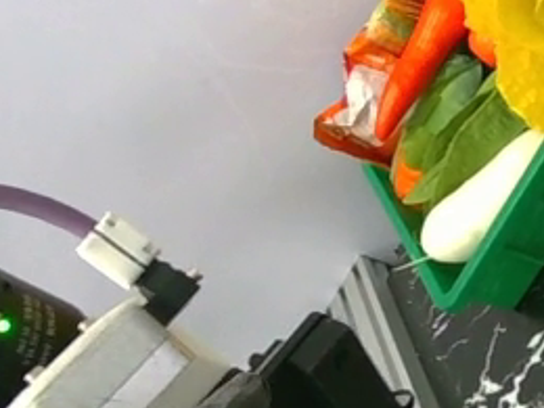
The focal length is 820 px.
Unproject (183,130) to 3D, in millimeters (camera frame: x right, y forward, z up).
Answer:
(-75, 751, 62)

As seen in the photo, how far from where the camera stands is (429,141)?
0.622 meters

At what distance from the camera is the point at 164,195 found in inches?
30.75

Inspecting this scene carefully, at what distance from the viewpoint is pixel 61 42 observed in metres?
0.701

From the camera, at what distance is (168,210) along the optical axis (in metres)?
0.790

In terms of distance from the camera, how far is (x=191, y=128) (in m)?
0.750

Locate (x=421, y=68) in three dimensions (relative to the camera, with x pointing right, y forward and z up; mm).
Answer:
(113, 623, 103)

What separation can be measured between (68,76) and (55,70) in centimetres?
1.0

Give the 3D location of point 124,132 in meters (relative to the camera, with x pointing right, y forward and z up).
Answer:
(-0.123, 0.745, 0.059)

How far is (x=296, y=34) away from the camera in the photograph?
0.715 m

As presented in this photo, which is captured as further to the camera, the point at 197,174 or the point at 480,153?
the point at 197,174

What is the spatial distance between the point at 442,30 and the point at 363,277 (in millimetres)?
290

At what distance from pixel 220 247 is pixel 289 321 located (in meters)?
0.120

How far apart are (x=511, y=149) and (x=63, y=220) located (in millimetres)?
363

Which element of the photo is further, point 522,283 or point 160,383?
point 522,283

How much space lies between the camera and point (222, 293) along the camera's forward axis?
0.846 metres

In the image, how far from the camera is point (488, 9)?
0.426 meters

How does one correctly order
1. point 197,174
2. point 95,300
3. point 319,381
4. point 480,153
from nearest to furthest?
point 319,381
point 480,153
point 197,174
point 95,300

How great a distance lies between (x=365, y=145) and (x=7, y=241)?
33.8 cm

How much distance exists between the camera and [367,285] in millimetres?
801

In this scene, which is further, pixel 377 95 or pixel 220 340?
pixel 220 340

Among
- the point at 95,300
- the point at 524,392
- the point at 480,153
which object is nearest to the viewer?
the point at 524,392
